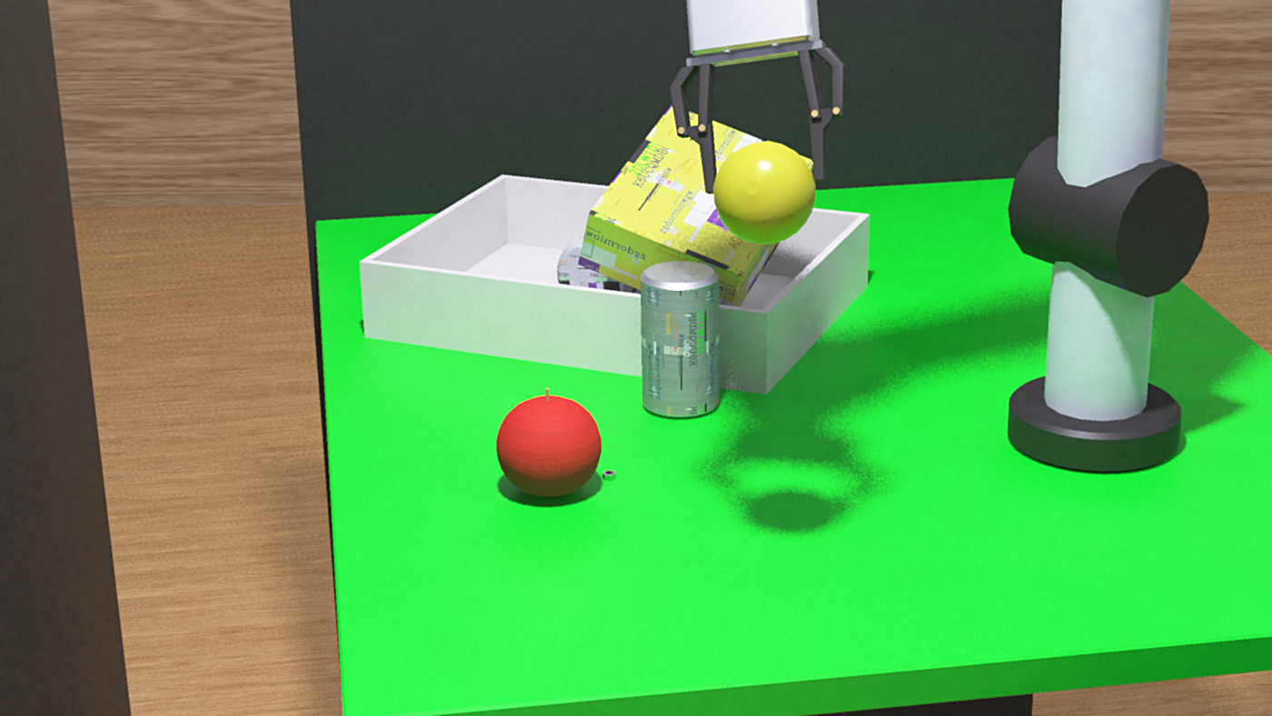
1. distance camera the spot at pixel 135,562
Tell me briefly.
355 cm from the camera.
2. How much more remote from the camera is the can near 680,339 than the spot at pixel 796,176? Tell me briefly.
34 cm behind.
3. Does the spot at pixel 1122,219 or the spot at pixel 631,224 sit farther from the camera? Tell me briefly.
The spot at pixel 631,224 sits farther back.
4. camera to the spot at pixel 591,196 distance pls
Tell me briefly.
Estimated at 219 cm.
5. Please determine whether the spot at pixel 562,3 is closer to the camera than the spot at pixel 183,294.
yes
